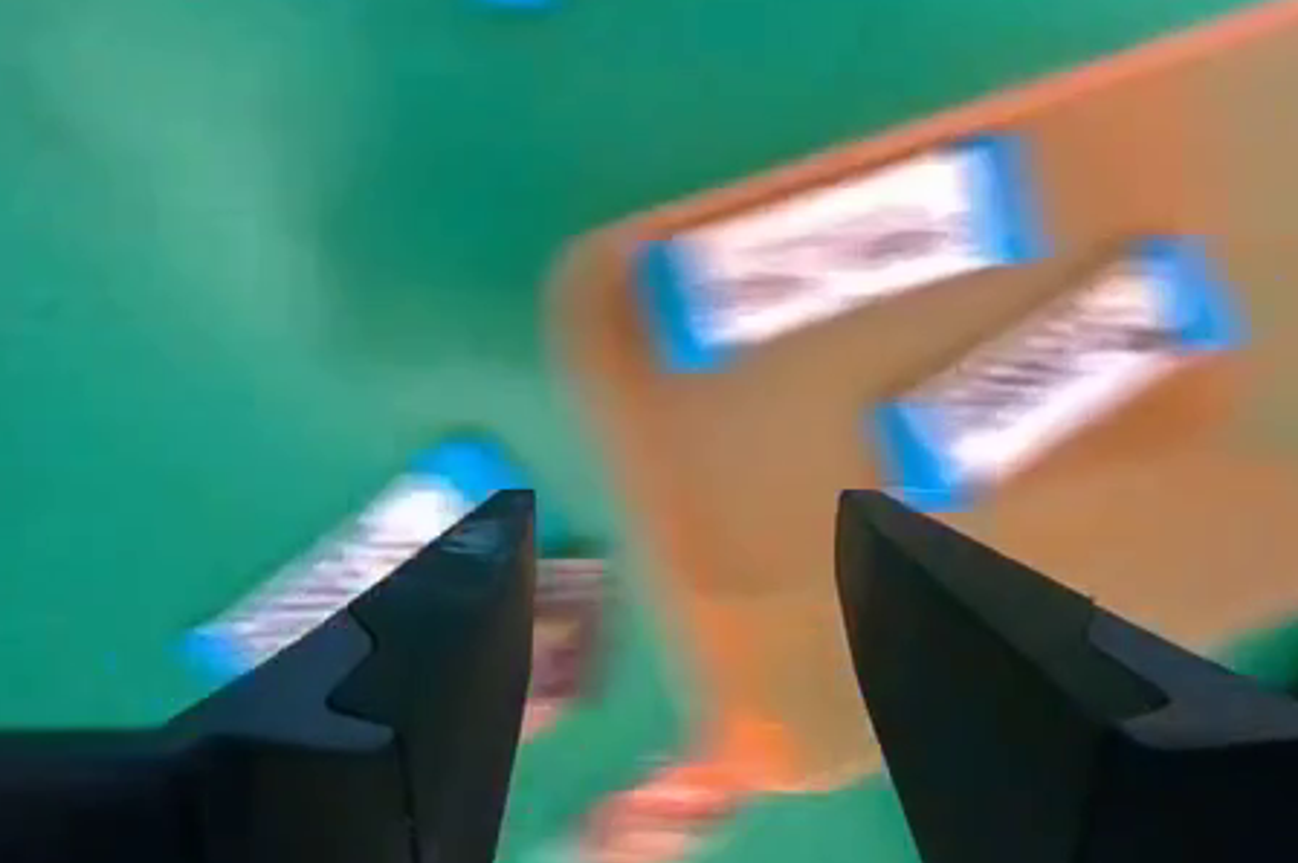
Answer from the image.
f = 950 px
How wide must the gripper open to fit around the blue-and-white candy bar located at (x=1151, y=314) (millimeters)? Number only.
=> 31
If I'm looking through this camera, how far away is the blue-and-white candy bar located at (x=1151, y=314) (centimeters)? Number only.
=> 24.6
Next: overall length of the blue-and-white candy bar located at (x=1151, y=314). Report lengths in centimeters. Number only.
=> 10.2
